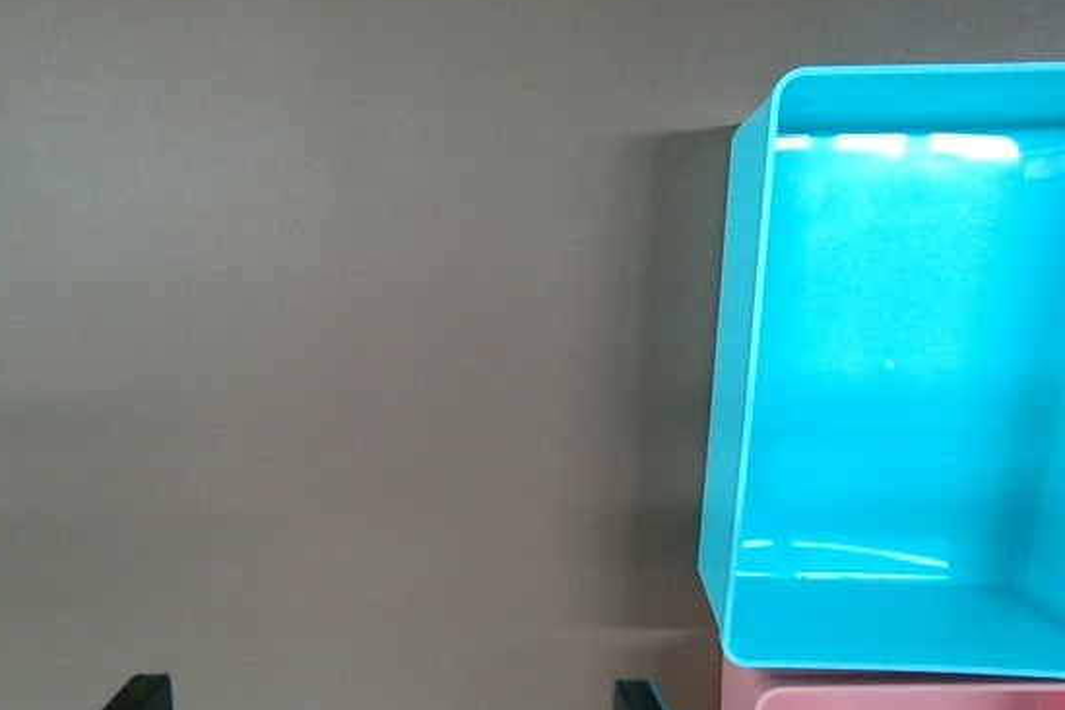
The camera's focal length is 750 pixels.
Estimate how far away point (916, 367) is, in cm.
47.8
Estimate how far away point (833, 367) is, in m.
0.483
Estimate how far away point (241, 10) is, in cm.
45.3
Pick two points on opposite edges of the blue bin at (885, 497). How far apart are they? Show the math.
Physical size ≈ 31.8 cm
Edges: (881, 66), (881, 668)
Size in pixels = 668 − 66 = 602 px
